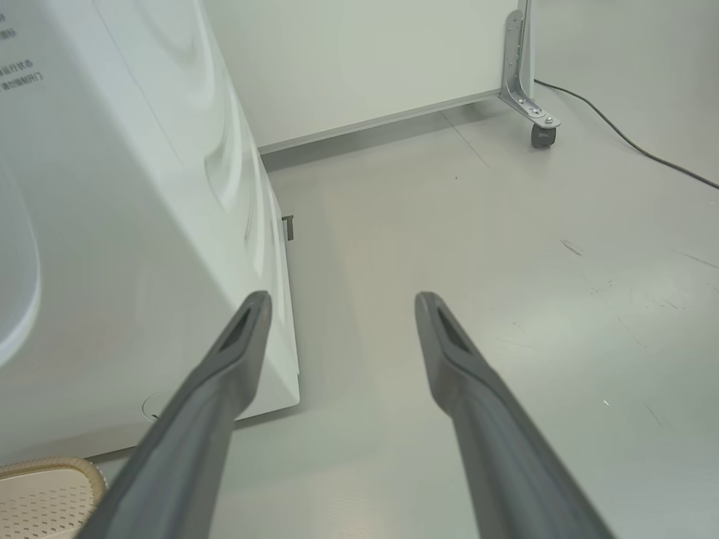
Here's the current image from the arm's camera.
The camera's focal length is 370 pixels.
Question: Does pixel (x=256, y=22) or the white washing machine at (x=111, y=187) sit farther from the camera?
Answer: Pixel (x=256, y=22).

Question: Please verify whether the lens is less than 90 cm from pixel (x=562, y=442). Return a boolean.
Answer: True

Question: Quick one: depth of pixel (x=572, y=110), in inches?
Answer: 32.9 in.

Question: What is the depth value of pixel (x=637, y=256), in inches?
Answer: 21.1 in.

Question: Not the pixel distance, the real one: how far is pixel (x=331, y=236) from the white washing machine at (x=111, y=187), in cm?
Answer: 47.1 cm.

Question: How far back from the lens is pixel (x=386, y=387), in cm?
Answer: 44.4 cm.

